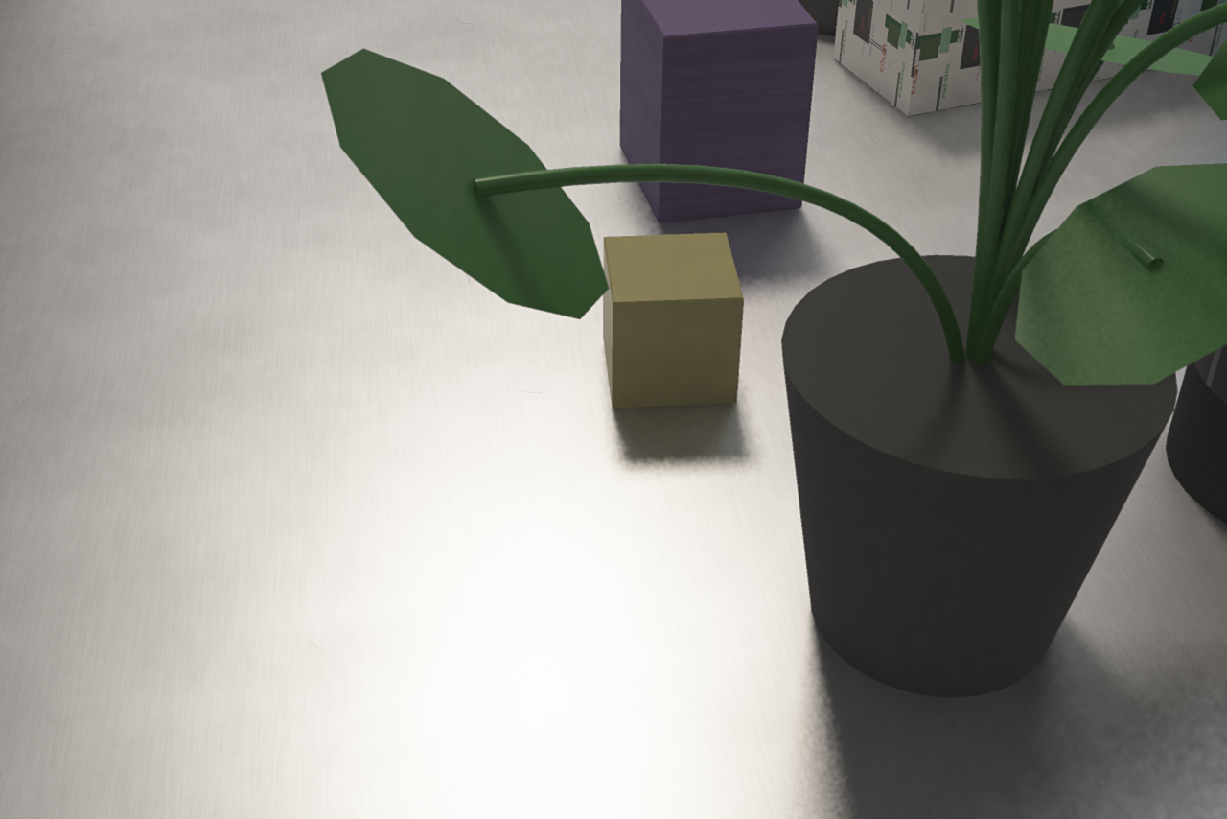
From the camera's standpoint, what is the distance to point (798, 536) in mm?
486

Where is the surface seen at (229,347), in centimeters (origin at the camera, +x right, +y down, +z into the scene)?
(-14.3, -2.3, 56.8)

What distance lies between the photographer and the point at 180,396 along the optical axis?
544 millimetres

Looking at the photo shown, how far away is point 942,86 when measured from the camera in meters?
0.723

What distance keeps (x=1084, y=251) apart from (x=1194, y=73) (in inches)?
4.51

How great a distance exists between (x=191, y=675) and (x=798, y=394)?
191 millimetres

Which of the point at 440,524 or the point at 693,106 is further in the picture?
the point at 693,106

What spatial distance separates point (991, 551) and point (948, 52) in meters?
0.391

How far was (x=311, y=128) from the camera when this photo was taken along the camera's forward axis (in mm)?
713

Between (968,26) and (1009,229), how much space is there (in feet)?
1.199

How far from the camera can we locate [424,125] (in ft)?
1.053

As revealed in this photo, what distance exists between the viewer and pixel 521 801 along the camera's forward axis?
15.81 inches

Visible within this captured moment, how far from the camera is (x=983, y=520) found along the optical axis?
1.231 ft

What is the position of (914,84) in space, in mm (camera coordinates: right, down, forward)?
(141, -152, 716)

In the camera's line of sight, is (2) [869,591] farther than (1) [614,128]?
No

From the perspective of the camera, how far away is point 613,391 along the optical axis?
0.534m

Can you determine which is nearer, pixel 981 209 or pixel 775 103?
pixel 981 209
